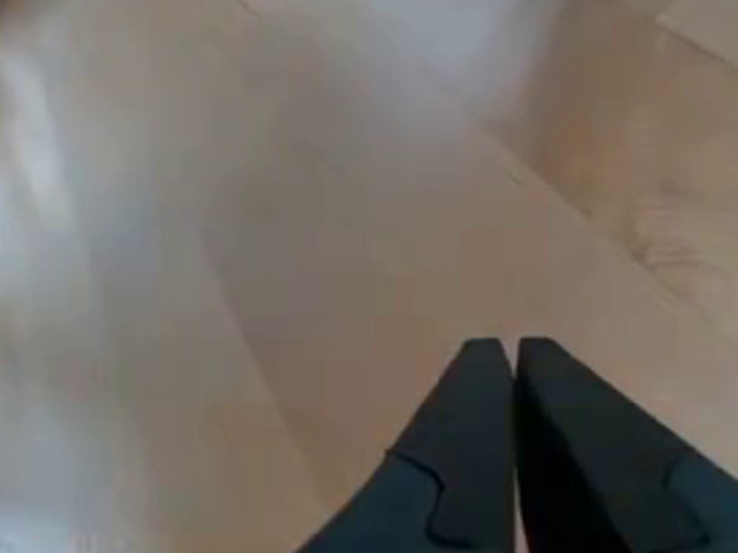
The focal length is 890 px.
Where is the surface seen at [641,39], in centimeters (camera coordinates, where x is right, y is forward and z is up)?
(7.0, 22.0, 6.1)

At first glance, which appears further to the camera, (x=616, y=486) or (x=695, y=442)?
(x=695, y=442)

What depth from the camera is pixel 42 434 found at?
12.73 inches

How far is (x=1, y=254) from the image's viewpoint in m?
0.420

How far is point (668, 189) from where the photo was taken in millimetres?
191

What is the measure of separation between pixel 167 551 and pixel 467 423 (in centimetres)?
19.3

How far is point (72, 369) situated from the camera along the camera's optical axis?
1.082 ft

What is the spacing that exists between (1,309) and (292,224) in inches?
6.97

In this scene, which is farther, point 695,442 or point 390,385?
point 390,385

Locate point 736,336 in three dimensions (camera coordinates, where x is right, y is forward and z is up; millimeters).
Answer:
(70, 166, -11)

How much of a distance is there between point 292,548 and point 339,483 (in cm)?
2.0

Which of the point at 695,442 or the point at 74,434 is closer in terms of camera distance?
the point at 695,442

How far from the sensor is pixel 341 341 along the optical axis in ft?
0.796

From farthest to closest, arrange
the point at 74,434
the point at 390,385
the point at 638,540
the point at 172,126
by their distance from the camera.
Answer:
the point at 172,126
the point at 74,434
the point at 390,385
the point at 638,540

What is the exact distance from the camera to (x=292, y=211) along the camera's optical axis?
285 millimetres

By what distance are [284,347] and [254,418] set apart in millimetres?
22

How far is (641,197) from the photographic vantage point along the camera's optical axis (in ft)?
0.642

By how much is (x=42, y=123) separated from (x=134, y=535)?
0.272m

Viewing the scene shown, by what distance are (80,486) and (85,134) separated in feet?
0.618

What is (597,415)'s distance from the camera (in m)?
0.081

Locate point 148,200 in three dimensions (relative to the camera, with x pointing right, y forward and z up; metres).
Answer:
(-0.086, 0.351, 0.030)

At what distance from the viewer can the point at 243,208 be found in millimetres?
304

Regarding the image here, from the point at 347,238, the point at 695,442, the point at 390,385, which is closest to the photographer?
the point at 695,442
